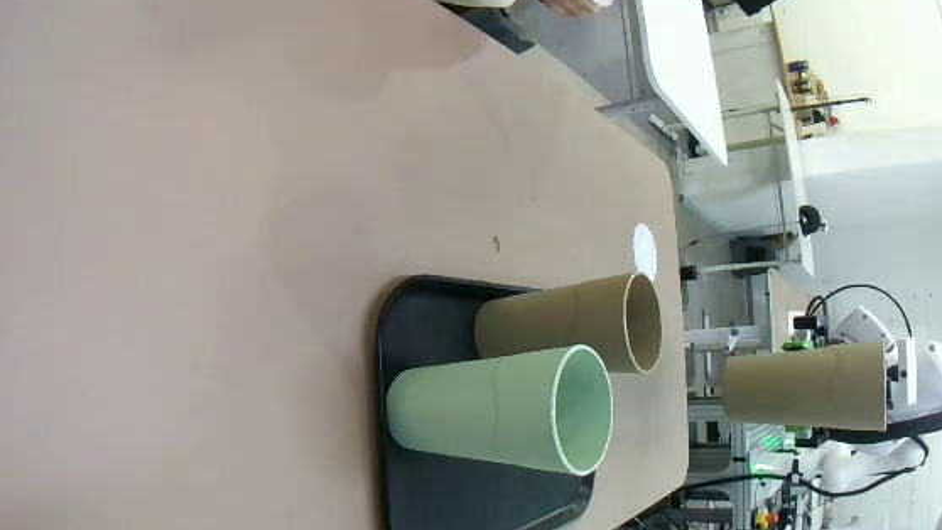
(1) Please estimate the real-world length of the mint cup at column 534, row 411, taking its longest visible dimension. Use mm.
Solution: The estimated length of the mint cup at column 534, row 411 is 170 mm.
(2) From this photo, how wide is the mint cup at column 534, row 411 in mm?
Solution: The mint cup at column 534, row 411 has a width of 71 mm.
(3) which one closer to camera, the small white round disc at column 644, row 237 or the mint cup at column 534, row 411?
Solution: Out of the small white round disc at column 644, row 237 and the mint cup at column 534, row 411, closest to the camera is the mint cup.
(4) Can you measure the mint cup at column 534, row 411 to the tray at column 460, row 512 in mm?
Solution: The segment joining the mint cup at column 534, row 411 and the tray at column 460, row 512 has a length of 203 mm.
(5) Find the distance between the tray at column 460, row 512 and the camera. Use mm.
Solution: The tray at column 460, row 512 appears at a camera distance of 534 mm.
